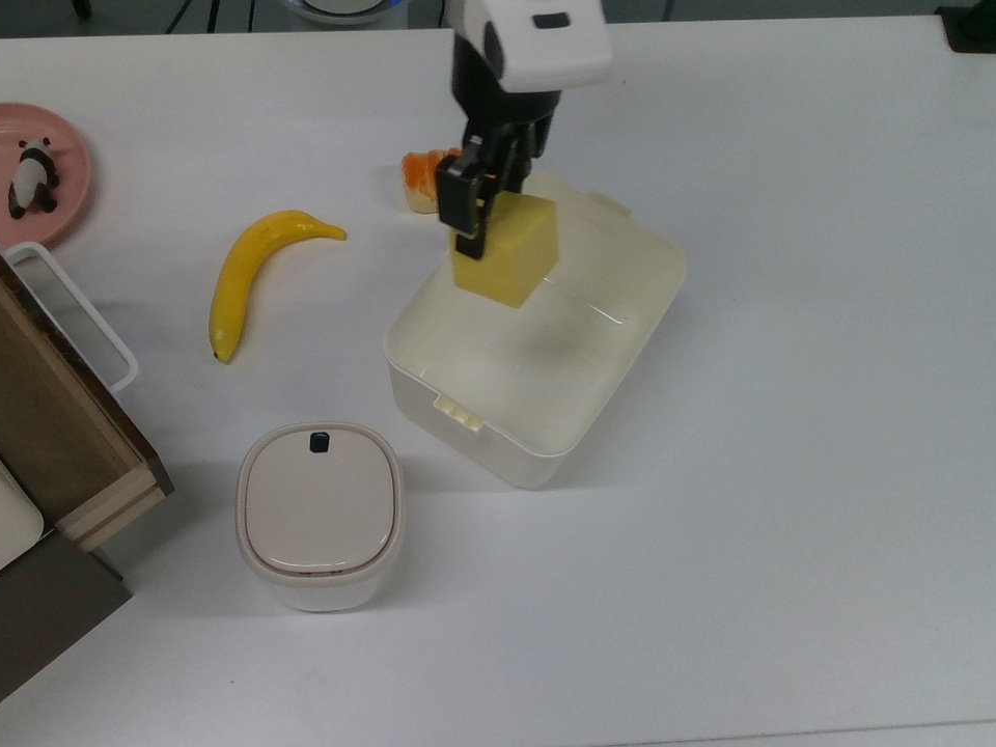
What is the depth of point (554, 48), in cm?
50.9
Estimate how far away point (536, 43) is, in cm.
50.9
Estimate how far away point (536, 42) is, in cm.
50.9
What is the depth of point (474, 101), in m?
0.593
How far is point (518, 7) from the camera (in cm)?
51.7
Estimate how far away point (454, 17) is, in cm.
56.1
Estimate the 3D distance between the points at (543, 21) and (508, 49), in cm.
2.9
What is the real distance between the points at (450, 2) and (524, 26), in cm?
6.9
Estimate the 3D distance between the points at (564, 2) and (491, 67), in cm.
6.4
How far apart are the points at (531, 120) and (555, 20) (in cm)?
8.8
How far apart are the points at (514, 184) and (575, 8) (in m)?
0.194
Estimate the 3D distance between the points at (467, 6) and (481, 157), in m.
0.103
